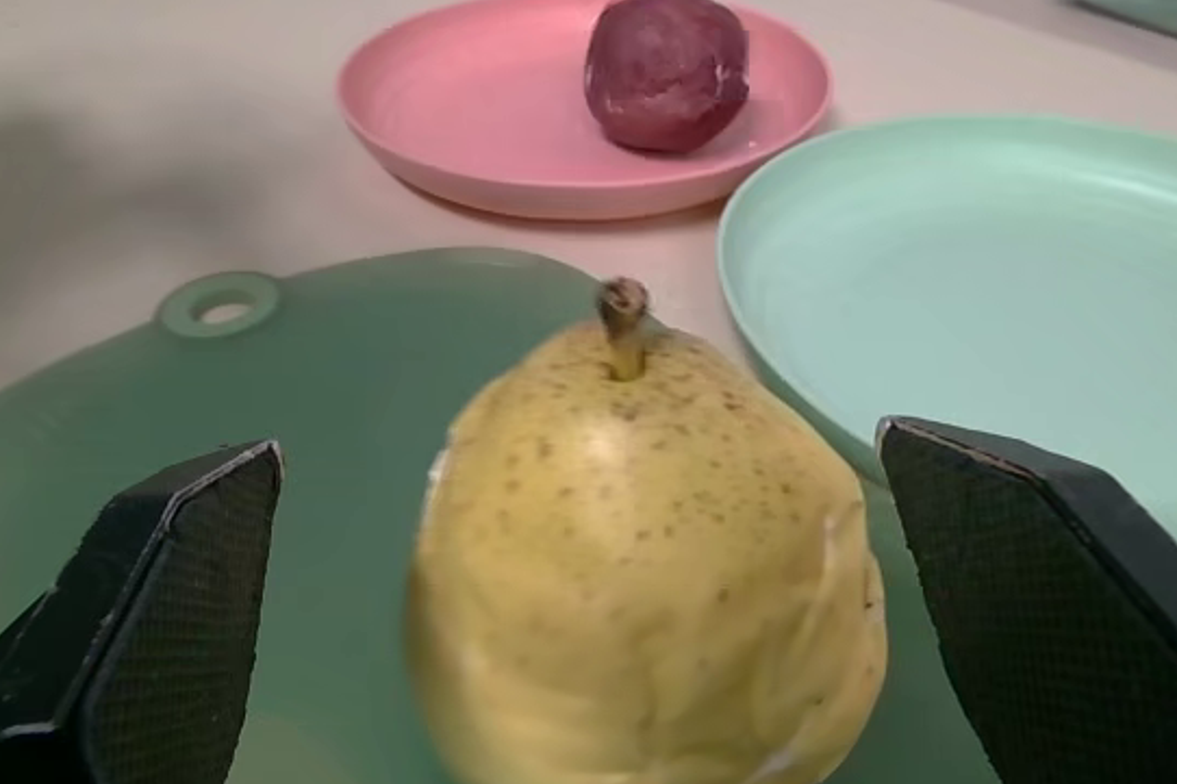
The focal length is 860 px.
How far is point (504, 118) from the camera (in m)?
0.35
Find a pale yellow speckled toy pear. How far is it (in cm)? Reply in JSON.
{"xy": [648, 635], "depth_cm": 9.3}
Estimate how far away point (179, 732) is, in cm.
6.9
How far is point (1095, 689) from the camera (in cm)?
6.5
